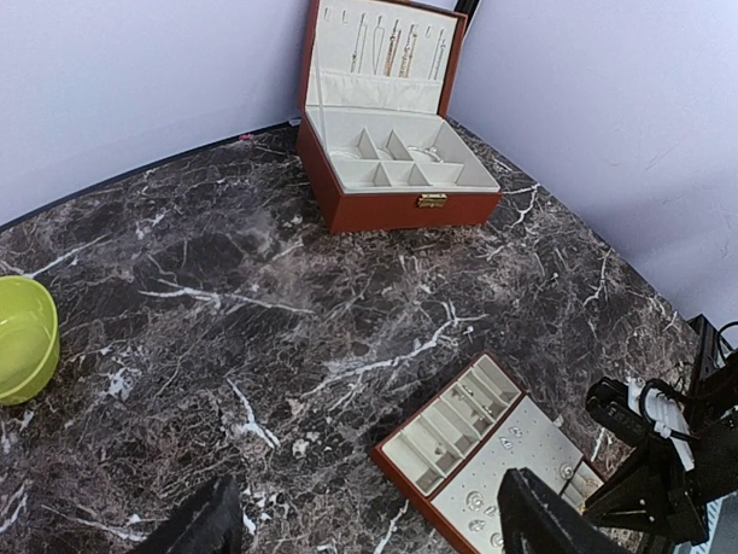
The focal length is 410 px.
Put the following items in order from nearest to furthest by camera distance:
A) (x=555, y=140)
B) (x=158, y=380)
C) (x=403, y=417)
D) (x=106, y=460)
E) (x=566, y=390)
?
(x=106, y=460) → (x=158, y=380) → (x=403, y=417) → (x=566, y=390) → (x=555, y=140)

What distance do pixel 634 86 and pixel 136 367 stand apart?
805mm

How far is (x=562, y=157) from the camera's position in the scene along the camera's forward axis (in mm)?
717

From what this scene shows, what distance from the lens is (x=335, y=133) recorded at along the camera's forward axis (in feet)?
1.827

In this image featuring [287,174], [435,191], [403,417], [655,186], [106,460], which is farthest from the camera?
[655,186]

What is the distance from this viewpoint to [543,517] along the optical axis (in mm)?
68

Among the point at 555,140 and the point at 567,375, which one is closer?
the point at 567,375

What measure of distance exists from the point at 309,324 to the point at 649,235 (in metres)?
0.646

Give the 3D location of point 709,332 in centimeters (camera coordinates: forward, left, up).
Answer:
(58.8, -63.8, -10.3)

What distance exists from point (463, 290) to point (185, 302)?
11.86 inches

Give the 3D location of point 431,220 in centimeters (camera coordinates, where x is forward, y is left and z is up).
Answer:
(51.2, -7.8, 7.1)

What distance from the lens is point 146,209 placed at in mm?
413

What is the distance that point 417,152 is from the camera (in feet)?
2.029

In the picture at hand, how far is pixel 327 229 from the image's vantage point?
0.469 meters

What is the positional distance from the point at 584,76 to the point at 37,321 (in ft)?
2.790

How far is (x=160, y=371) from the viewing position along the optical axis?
311mm

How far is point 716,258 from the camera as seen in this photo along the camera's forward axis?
562 mm

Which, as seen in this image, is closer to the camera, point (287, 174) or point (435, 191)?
point (435, 191)

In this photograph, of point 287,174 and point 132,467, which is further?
point 287,174

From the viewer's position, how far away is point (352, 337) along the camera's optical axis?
15.30 inches

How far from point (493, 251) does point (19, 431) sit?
55.8 centimetres

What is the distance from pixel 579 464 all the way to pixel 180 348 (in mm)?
384

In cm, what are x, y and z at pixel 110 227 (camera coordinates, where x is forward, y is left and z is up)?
(38.4, 27.8, 5.3)
